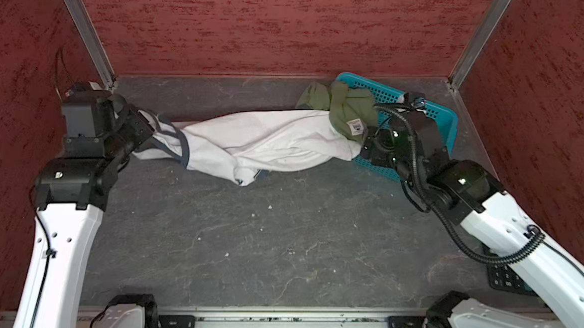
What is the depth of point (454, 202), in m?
0.499
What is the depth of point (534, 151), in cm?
91.4
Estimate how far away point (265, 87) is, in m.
1.208
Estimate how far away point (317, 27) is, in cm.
110.6
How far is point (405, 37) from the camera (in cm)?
114.6
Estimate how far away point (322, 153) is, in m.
0.920
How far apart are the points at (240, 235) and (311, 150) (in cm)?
27.4
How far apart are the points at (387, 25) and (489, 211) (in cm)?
75.2
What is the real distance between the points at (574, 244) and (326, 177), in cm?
56.2
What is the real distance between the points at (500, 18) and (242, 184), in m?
0.887
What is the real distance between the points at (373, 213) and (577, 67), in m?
0.562
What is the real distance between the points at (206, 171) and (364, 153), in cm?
36.1
